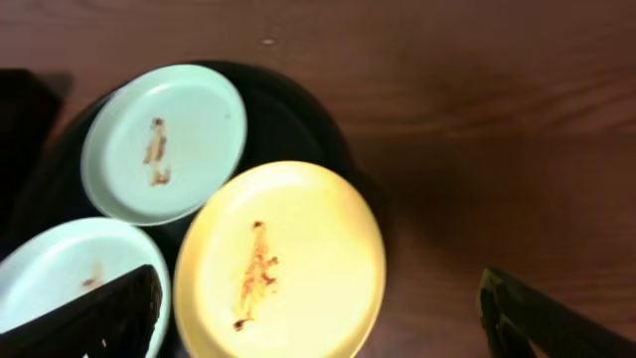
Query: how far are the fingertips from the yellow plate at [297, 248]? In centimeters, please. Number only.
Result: 18.9
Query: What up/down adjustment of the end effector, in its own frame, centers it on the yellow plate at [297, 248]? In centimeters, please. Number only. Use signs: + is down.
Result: 10.1
